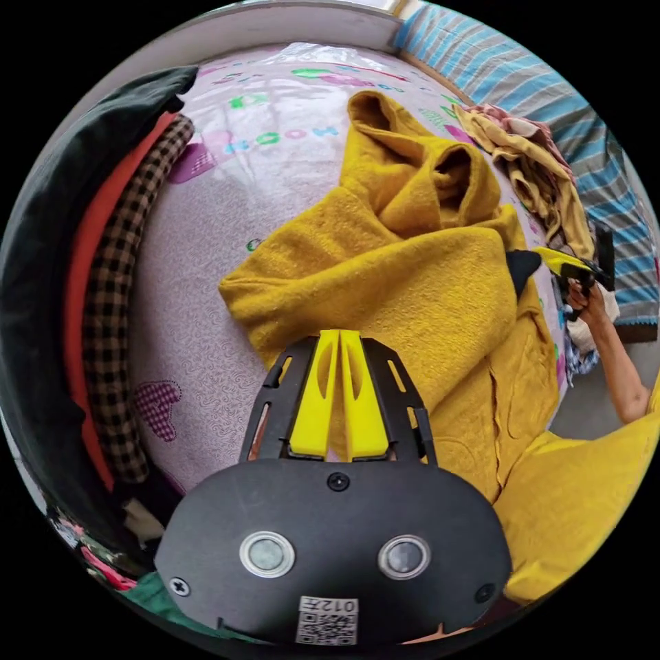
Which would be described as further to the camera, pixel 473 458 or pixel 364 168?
pixel 473 458

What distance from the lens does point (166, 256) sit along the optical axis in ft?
0.627

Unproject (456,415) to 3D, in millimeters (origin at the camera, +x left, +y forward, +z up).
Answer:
(-192, 251, -125)

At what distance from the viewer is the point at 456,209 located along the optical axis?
265 millimetres

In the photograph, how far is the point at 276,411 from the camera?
0.239 feet

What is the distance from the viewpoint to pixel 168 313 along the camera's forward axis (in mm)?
191

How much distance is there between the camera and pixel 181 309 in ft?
0.642

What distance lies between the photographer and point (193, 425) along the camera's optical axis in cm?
19.1

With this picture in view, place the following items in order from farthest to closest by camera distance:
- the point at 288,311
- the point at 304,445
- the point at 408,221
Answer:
the point at 408,221
the point at 288,311
the point at 304,445

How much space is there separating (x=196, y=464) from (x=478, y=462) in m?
0.488

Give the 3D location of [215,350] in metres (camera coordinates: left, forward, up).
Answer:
(0.140, 0.205, -0.019)

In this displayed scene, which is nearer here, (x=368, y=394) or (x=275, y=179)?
(x=368, y=394)

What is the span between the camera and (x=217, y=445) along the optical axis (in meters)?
0.194

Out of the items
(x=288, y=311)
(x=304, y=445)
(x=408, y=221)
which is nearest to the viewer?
(x=304, y=445)

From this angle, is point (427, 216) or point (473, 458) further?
point (473, 458)

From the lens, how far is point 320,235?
0.204 meters

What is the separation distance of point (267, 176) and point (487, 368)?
1.538 ft

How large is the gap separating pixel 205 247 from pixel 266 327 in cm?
15.2

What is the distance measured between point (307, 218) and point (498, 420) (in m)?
0.464

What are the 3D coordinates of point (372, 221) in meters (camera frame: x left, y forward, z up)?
(-0.045, 0.199, 0.131)

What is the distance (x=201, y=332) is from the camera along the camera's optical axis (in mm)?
201

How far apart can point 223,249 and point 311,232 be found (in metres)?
0.117

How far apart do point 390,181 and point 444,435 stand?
14.88 inches
